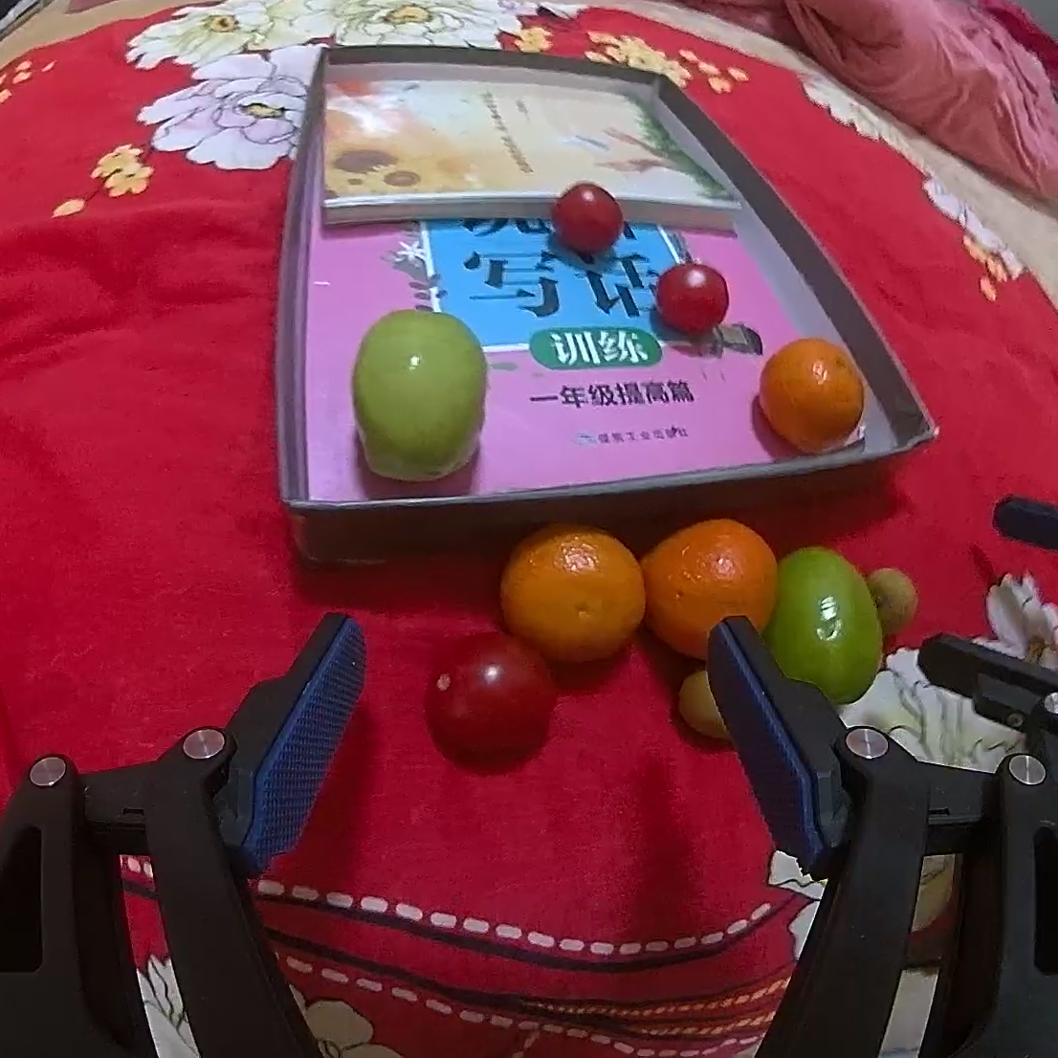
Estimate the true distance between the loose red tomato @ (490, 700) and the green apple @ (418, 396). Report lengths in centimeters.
approximately 7.7 centimetres
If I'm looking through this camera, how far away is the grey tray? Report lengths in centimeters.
approximately 15.9 centimetres
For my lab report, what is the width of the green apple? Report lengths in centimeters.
approximately 3.5 centimetres
